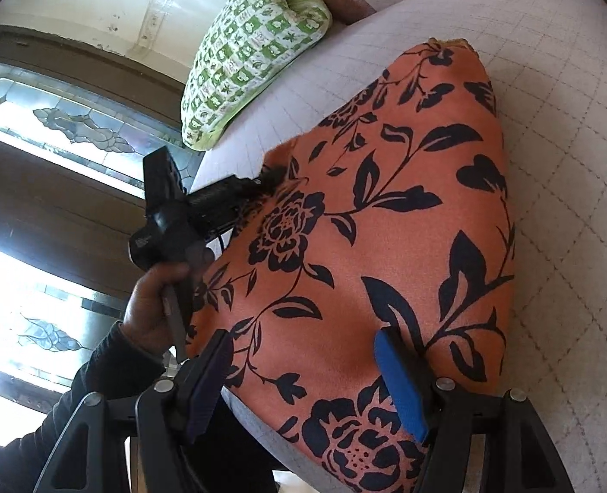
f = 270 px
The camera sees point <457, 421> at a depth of 2.2 in.
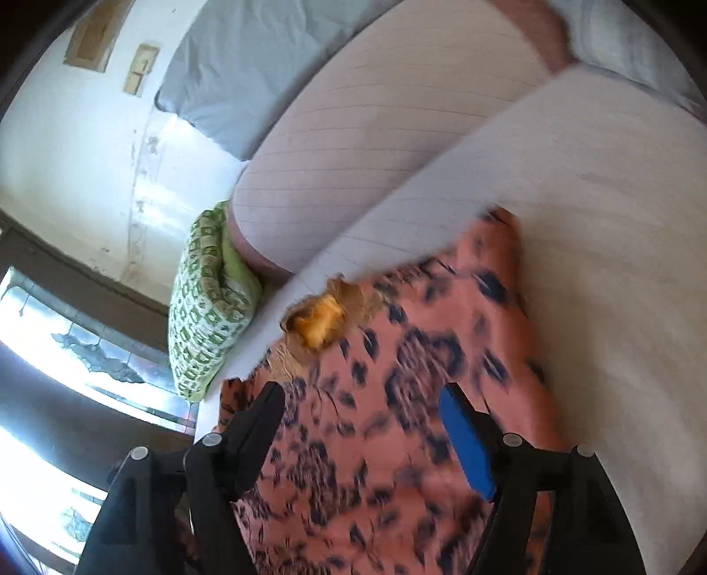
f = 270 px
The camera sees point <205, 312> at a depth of 21.0 in.
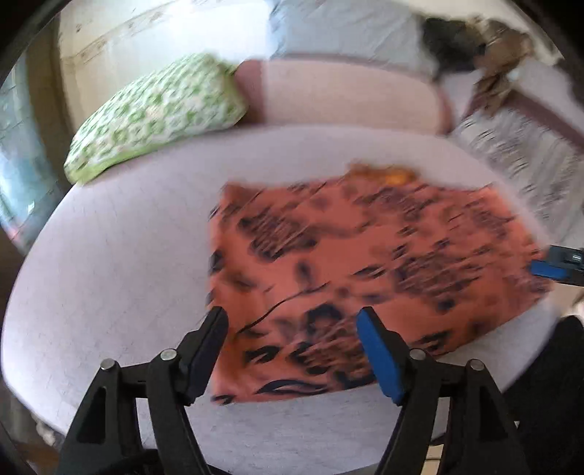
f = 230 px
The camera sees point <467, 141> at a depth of 21.8 in.
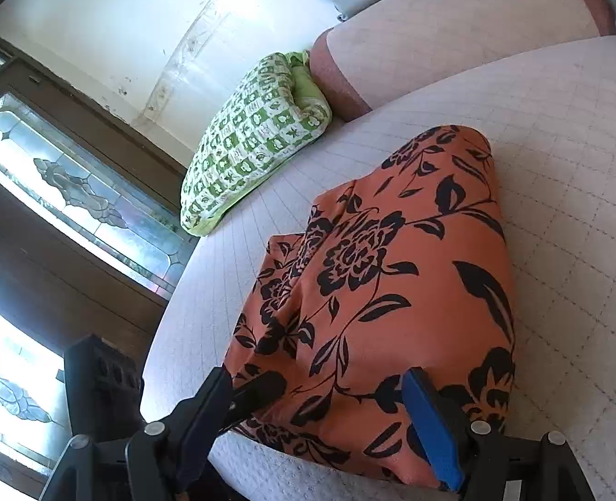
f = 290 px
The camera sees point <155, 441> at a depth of 2.4 in.
